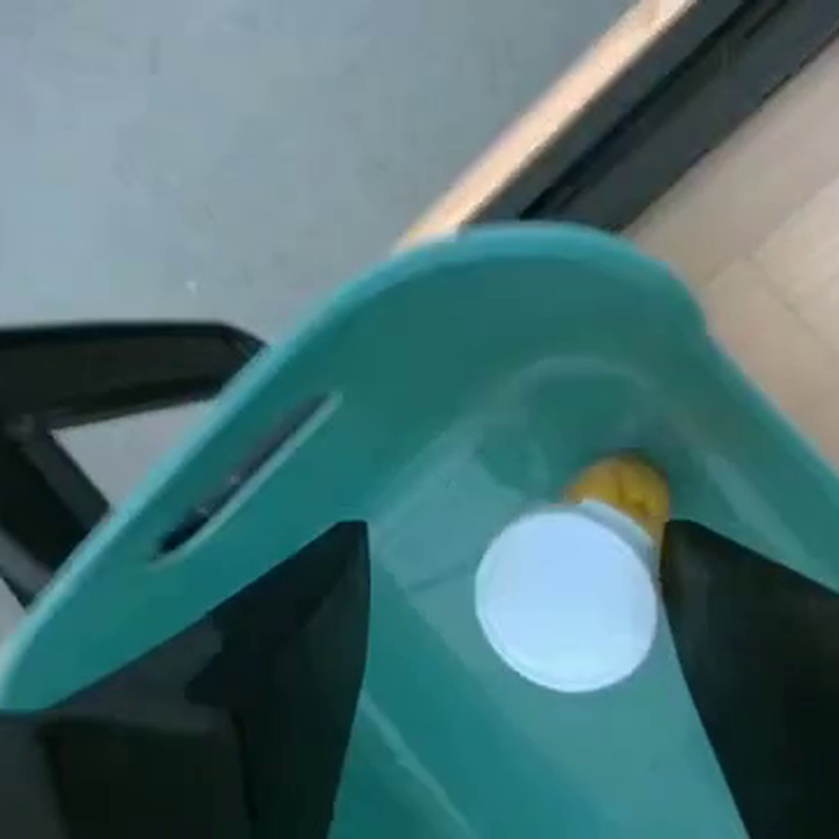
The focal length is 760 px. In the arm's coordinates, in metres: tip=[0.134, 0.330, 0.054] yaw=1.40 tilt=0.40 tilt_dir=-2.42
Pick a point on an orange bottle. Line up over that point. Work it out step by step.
Orange bottle: pixel (574, 593)
Spot straight below the gripper: (520, 557)
Error right in the picture ≈ 0.010 m
Error up in the picture ≈ -0.002 m
Picture right, in the arm's axes = (cos(yaw), sin(yaw)) = (cos(1.40), sin(1.40)) = (0.170, 0.985)
Picture up, in the arm's axes = (-sin(yaw), cos(yaw)) = (-0.985, 0.170)
Move = error right * picture right + error up * picture up = 0.010 * (0.170, 0.985) + (-0.002) * (-0.985, 0.170) = (0.004, 0.010) m
Target = tip + move = (0.134, 0.330) + (0.004, 0.010) = (0.138, 0.340) m
Distance to move = sqrt(0.004^2 + 0.010^2) = 0.011 m
Lined up before moving (within 0.02 m)? 0.011 < 0.02, so yes
